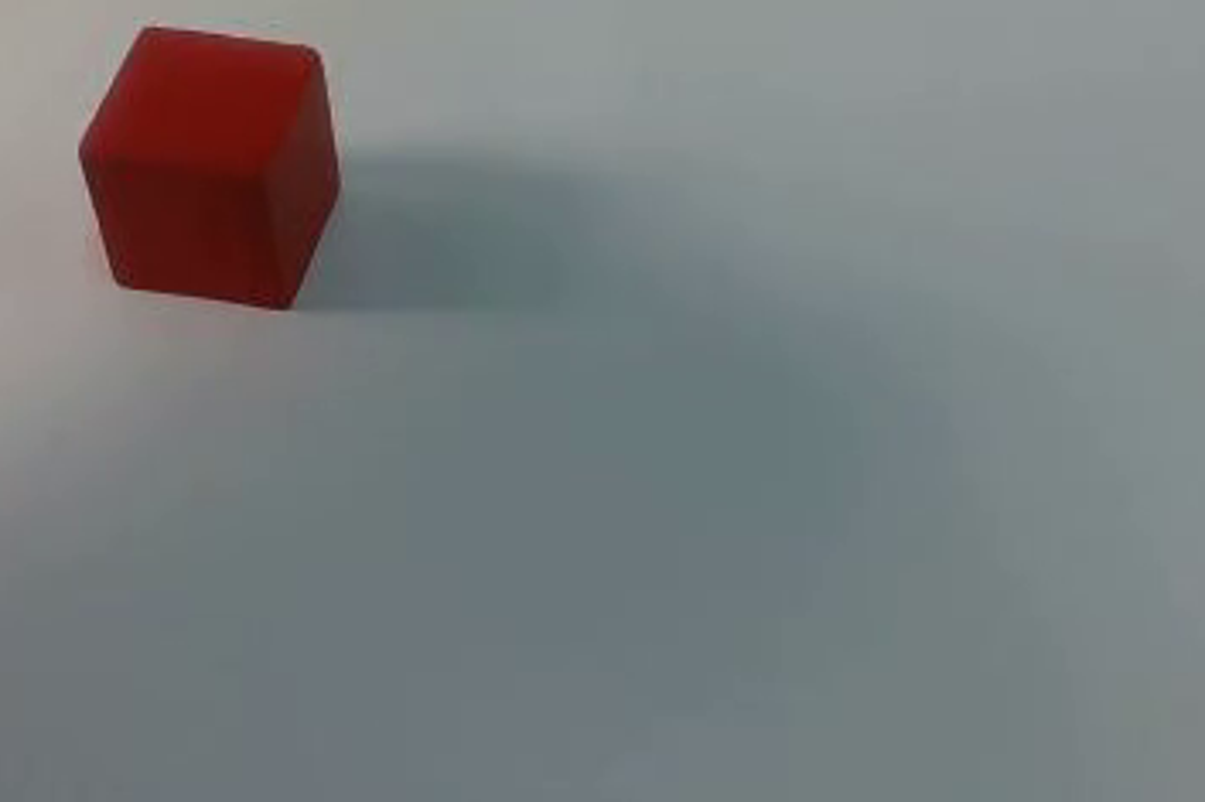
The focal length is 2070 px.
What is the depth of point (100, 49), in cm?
60.9
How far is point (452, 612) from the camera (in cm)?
47.1
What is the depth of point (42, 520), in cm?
49.6
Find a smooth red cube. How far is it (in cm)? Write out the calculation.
Pixel: (206, 148)
Endpoints: (192, 296), (227, 39)
Span in pixels = sqrt((227 - 192)**2 + (296 - 39)**2) = 259 px
Physical span ~ 6.6 cm
Distance = focal length * physical span / span in pixels = 2070 * 6.6 / 259 = 52.7 cm
